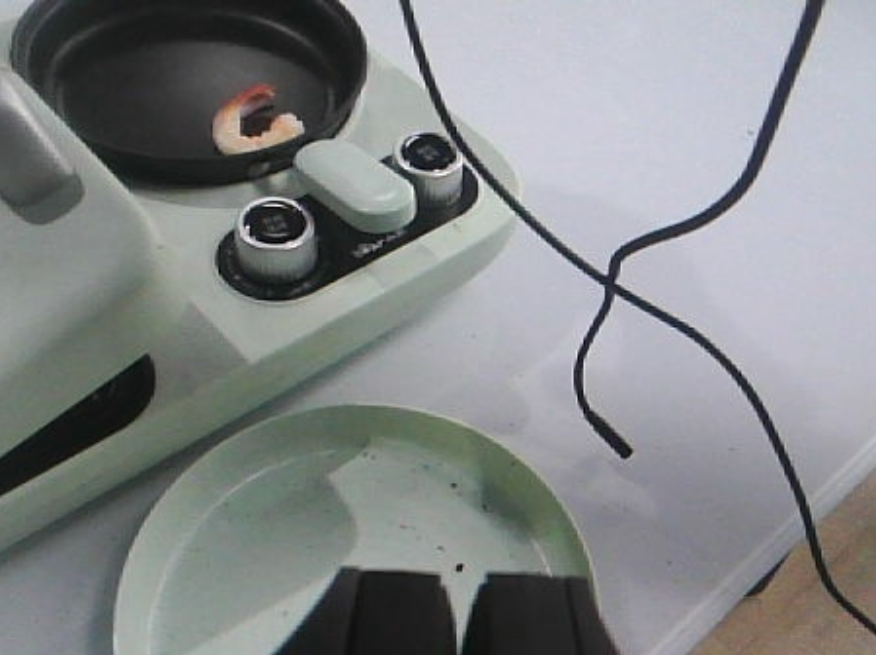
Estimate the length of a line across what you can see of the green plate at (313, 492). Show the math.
Physical span ≈ 17.6 cm
Edge pixels: (116, 621), (524, 465)
Span in pixels = sqrt((524 - 116)^2 + (621 - 465)^2) = 437 px
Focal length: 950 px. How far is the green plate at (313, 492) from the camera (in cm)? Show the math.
Depth = focal length * physical span / span in pixels = 950 * 17.6 / 437 = 38.3 cm
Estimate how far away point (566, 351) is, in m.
0.487
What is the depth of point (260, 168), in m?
0.440
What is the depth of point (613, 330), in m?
0.499
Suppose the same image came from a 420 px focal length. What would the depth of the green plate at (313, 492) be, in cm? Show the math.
Depth = focal length * physical span / span in pixels = 420 * 17.6 / 437 = 16.9 cm
